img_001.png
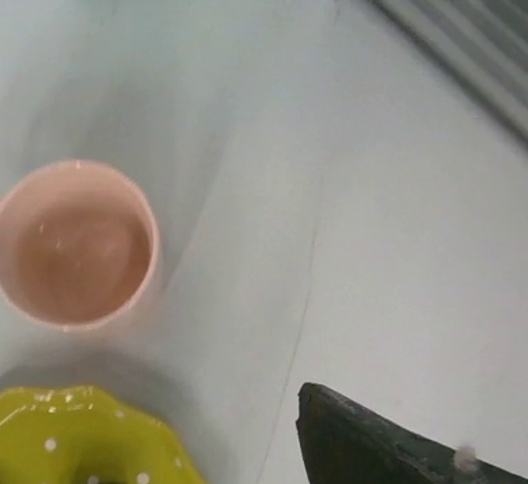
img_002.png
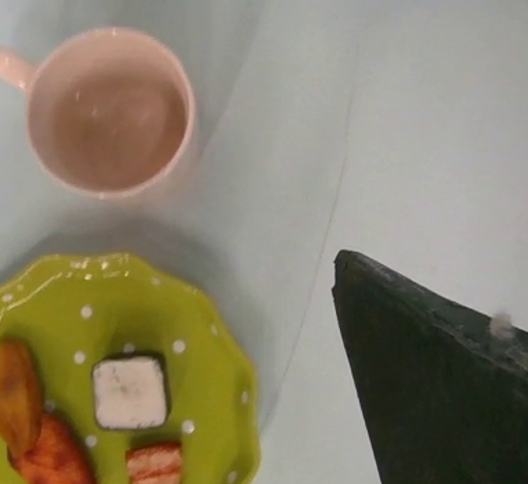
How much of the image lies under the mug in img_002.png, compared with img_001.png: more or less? more
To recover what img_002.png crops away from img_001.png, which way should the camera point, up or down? up
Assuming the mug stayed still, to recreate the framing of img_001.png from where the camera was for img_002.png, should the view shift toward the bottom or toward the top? toward the top
